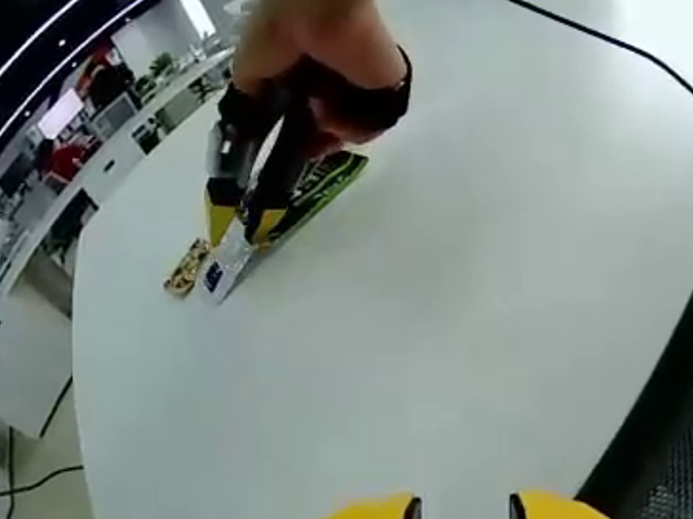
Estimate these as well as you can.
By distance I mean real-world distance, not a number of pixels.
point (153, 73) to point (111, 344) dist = 491.1 cm
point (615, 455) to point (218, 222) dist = 29.4 cm
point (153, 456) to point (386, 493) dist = 19.3 cm
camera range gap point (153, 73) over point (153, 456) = 387.4 cm
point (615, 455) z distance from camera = 12.3 cm
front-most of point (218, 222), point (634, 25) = point (218, 222)
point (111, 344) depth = 39.6 cm
